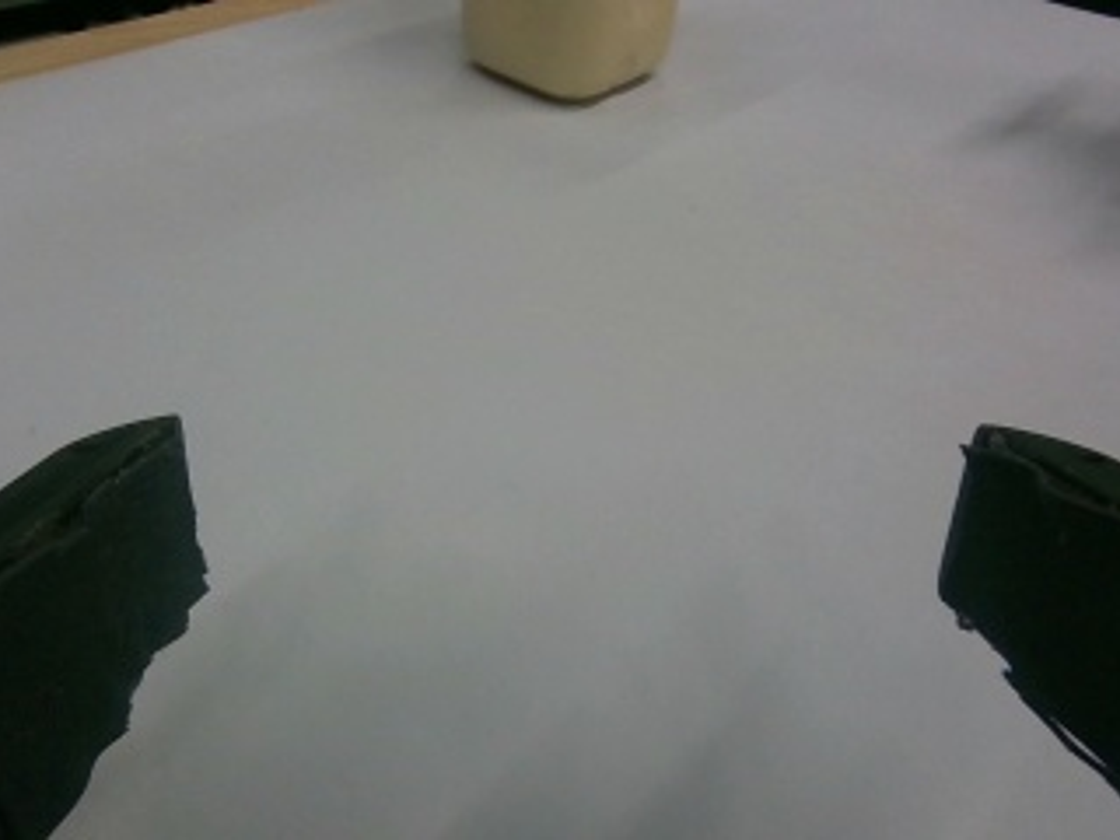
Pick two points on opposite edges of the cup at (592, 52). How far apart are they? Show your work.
Real span ≈ 9.8 cm
Edge pixels: (463, 52), (666, 52)
Span in the image = 666 - 463 = 203 px
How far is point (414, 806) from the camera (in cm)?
14.0
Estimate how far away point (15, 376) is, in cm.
21.0
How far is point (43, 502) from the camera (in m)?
0.070
